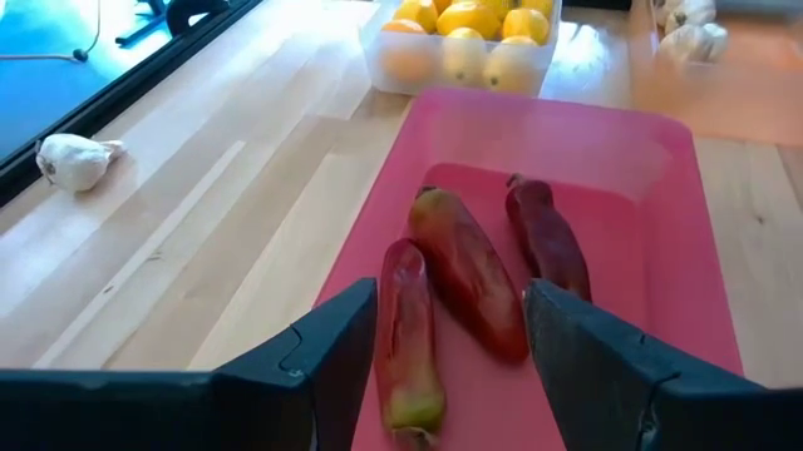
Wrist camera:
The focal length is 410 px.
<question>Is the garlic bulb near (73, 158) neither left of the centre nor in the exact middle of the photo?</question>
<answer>No</answer>
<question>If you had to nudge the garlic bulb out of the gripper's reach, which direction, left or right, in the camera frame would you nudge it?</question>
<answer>Left</answer>
